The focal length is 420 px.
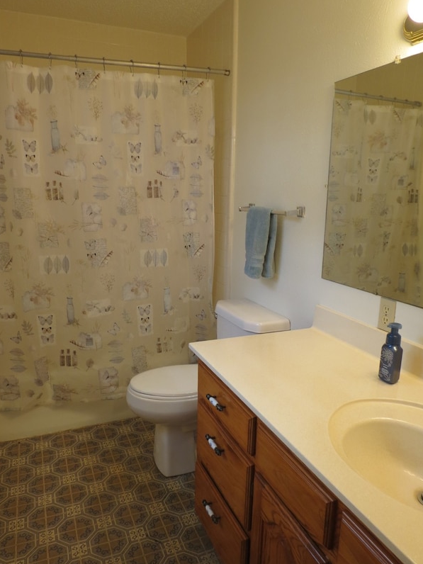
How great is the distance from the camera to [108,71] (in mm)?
2157

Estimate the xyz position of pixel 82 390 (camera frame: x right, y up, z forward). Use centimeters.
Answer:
(-75, -63, 244)

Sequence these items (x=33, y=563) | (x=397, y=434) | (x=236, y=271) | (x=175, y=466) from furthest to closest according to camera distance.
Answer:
(x=236, y=271) → (x=175, y=466) → (x=33, y=563) → (x=397, y=434)

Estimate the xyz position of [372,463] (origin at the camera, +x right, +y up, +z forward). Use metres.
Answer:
(0.40, -0.46, 1.05)

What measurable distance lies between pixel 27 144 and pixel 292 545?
205 cm

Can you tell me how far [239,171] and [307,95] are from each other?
2.19 ft

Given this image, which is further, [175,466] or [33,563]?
[175,466]

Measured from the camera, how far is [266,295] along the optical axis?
2135mm

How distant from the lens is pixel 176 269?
2472mm

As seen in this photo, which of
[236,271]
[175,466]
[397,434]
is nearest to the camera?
[397,434]

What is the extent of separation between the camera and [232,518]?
1359mm

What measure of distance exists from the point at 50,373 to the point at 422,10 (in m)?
2.29

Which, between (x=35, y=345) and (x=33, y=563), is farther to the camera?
(x=35, y=345)

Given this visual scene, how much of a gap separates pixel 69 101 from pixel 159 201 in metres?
0.66

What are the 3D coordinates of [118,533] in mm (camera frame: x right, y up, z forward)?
(-386, -1048, 1735)

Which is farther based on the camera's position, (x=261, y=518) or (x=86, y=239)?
(x=86, y=239)

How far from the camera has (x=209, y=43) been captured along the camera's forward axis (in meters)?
2.60

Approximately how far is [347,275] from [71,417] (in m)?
1.84

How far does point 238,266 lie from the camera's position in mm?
2432

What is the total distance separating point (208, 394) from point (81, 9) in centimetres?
237

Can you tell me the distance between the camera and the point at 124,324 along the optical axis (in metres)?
2.43

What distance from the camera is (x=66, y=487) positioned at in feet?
6.55

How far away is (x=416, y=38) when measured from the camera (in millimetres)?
1225
